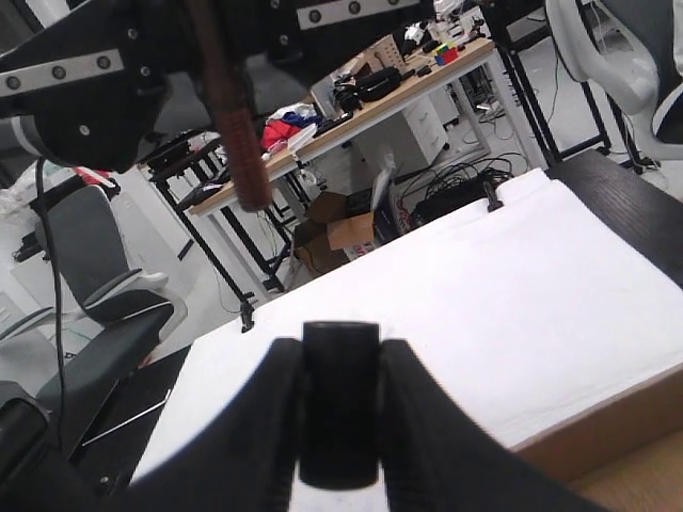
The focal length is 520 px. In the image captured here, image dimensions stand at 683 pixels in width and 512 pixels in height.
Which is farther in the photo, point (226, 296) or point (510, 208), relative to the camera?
point (226, 296)

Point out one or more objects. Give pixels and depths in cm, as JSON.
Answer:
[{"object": "held sleeve", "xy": [338, 405], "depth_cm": 10.9}, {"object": "held bolt", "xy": [238, 128], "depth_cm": 12.9}]

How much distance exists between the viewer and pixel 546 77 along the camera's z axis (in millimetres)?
3456

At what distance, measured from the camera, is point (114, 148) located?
0.644ft

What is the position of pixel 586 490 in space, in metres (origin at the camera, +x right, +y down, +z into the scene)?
(0.152, 0.161, 0.330)

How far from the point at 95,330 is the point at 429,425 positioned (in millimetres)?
2612

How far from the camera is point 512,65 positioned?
6.437 feet

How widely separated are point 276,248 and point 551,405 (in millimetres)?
2937

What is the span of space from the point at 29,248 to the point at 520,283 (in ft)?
9.478

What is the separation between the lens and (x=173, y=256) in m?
3.743

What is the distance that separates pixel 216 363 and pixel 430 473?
0.732 m

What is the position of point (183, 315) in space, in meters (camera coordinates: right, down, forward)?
(-0.679, 0.352, 2.240)

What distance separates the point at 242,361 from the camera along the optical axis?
2.354ft

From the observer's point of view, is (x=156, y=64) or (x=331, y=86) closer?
(x=156, y=64)

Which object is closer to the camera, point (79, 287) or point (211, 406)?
point (211, 406)

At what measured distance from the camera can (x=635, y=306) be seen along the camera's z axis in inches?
17.29

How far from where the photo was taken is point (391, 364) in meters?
0.102

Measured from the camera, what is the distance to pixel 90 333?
2.427 metres
